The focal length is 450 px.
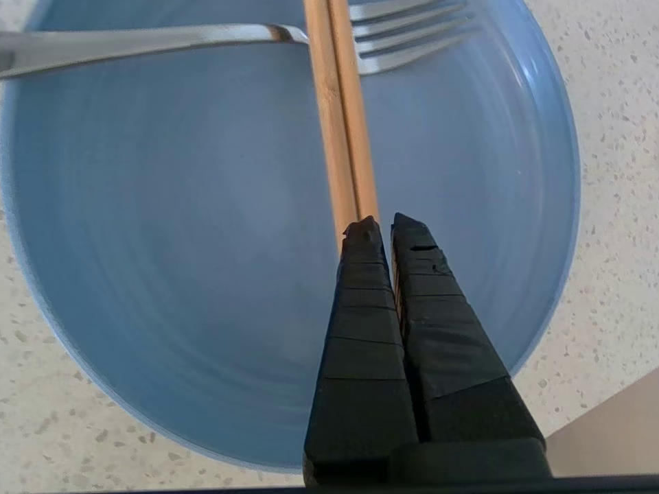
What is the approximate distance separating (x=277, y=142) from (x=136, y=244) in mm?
60

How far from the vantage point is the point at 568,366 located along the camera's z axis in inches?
8.05

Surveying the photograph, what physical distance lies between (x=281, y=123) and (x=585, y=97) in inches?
5.86

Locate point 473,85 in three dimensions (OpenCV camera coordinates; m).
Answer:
(0.057, -0.064, 0.175)

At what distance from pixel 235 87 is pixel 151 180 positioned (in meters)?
0.044

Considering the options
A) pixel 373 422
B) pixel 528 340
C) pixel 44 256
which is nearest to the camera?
pixel 373 422

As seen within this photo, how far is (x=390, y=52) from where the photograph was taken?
171mm

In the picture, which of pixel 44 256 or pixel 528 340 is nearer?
pixel 44 256

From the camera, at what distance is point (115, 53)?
0.132 metres

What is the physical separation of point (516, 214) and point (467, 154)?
32 mm

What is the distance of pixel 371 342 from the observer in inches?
3.41

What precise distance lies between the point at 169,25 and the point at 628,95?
21.3cm

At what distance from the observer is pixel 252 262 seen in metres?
0.161

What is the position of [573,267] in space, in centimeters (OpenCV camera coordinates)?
(11.5, 1.0, 20.6)

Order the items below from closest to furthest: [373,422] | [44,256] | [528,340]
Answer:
1. [373,422]
2. [44,256]
3. [528,340]

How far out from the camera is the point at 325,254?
168mm

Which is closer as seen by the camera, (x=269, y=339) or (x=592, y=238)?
(x=269, y=339)

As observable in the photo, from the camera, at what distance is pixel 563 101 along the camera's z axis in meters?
0.171

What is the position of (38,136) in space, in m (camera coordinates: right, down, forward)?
(-0.083, -0.032, 0.131)

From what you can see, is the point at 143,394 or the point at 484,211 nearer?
the point at 143,394

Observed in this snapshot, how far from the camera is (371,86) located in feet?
0.565

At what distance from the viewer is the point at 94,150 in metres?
0.142
